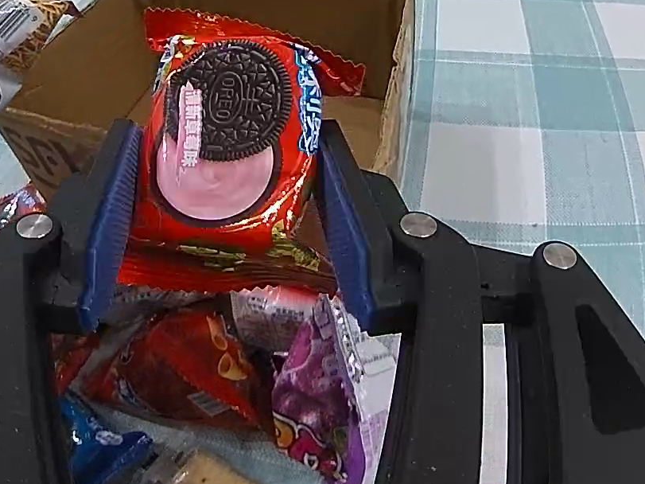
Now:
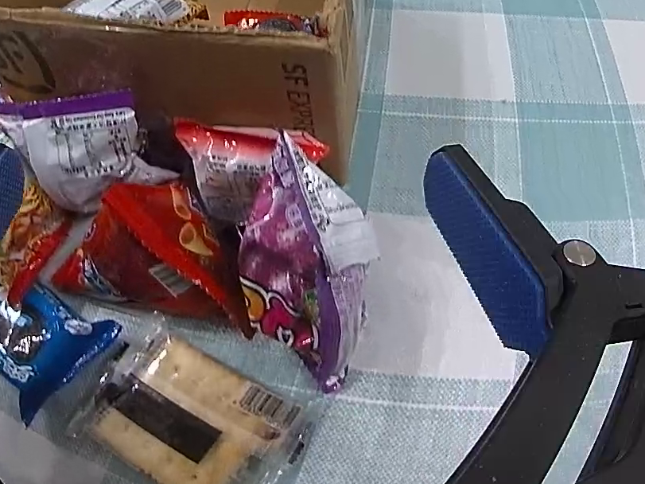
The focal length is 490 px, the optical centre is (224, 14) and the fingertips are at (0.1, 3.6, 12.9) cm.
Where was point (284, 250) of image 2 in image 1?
[318, 394]
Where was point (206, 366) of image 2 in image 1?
[232, 480]
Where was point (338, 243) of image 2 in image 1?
[370, 393]
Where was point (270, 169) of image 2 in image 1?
[310, 320]
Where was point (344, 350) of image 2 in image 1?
[367, 481]
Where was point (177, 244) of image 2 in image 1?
[214, 374]
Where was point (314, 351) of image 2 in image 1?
[336, 471]
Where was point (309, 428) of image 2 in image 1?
out of view
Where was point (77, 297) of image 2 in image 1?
[110, 408]
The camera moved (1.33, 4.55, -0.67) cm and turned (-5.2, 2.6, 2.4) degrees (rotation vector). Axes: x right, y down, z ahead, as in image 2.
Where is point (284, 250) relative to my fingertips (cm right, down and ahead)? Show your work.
Match in image 1: (318, 394)
Lens distortion: too large to triangulate
Depth by eye ≈ 16.8 cm
Right of the camera ≈ 2.2 cm
Down from the camera ≈ 8.8 cm
From the fingertips = (right, down, depth) - fingertips = (2.2, 8.8, 16.8) - (0.1, 3.6, 12.9) = (2.1, 5.2, 3.9) cm
Would closing now pinch that exact spot? no
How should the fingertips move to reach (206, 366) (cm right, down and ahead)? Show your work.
Match in image 1: (232, 480)
Lens distortion: too large to triangulate
Depth by eye ≈ 17.1 cm
Right of the camera ≈ -0.8 cm
Down from the camera ≈ 15.2 cm
From the fingertips = (right, down, depth) - fingertips = (-0.8, 15.2, 17.1) - (0.1, 3.6, 12.9) = (-0.9, 11.6, 4.2) cm
Would closing now pinch that exact spot? no
